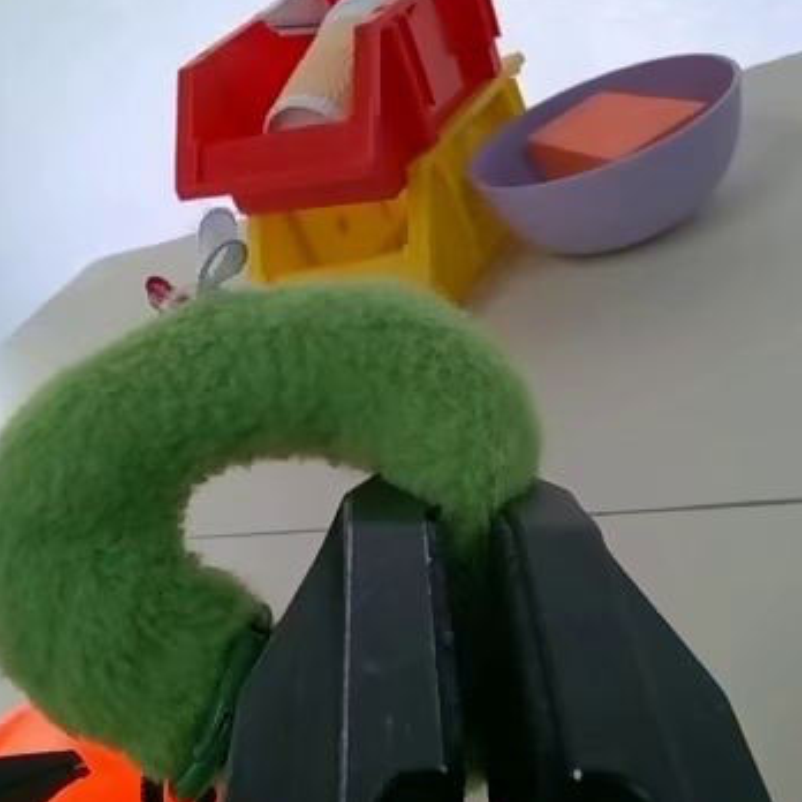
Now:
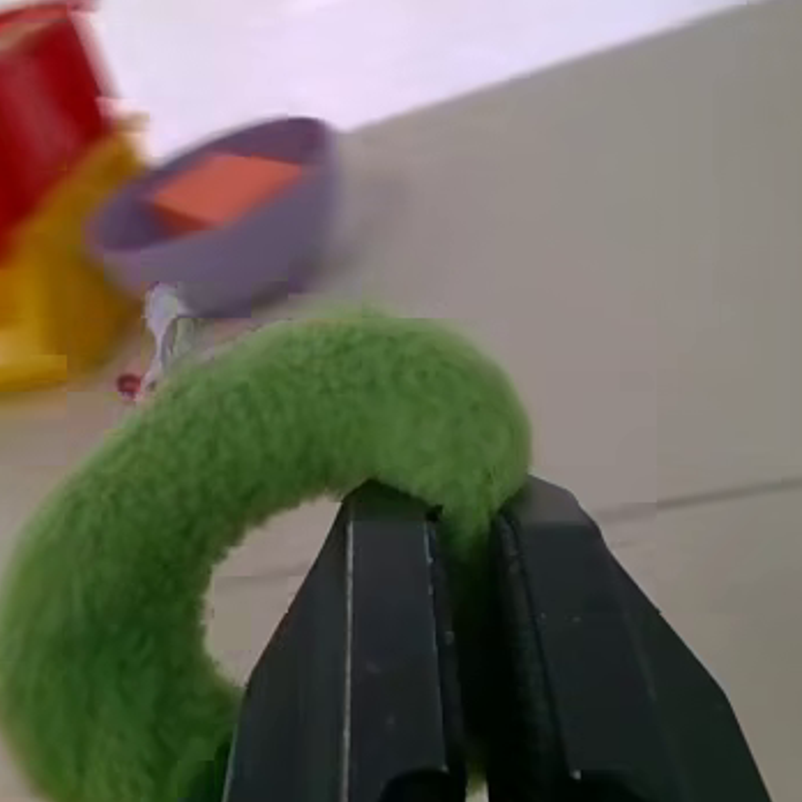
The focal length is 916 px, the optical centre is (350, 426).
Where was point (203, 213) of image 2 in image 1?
[586, 151]
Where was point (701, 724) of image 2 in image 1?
on the gripper
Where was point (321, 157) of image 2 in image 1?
[720, 96]
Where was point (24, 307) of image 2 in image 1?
[415, 236]
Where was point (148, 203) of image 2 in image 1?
[531, 142]
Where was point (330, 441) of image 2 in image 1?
moved
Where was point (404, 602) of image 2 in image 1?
on the gripper
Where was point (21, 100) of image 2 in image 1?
[423, 38]
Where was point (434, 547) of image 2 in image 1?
on the gripper
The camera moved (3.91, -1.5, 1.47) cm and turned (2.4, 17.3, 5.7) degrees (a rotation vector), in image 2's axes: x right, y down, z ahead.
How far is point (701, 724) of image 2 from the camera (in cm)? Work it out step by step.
In image 1: it moves with the camera, so can't triangulate
Depth by eye ≈ 6.2 cm
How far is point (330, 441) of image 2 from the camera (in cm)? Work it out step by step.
In image 1: it moved, so can't triangulate
Depth by eye ≈ 8.6 cm
